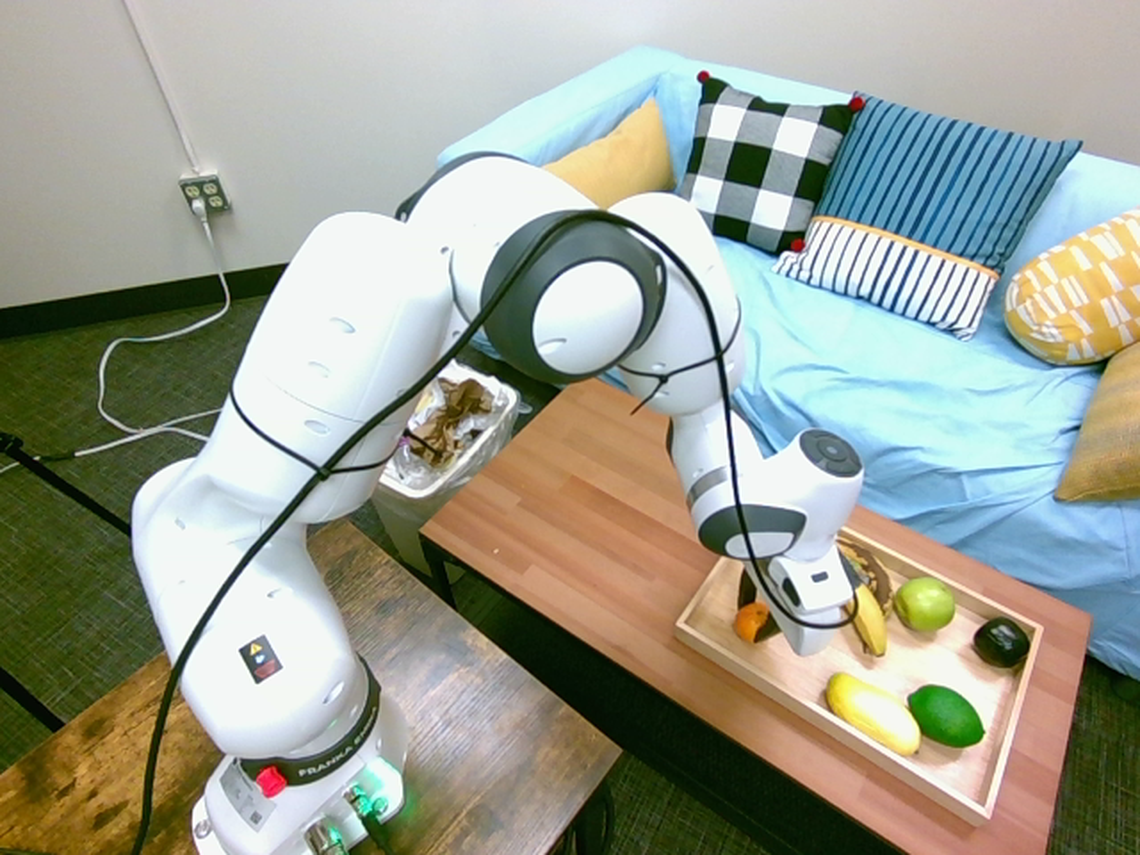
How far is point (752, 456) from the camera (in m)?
0.77
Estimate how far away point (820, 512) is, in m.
0.75
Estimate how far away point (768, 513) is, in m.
0.72
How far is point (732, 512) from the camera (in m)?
0.73
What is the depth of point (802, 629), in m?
0.84
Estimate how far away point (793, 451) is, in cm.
74.2
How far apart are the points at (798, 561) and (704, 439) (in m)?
0.18
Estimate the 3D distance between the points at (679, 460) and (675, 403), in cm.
24.9
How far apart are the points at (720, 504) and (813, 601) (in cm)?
16.7
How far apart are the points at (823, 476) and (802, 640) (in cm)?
23.0
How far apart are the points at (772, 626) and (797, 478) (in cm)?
28.5
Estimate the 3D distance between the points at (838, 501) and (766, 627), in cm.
26.9
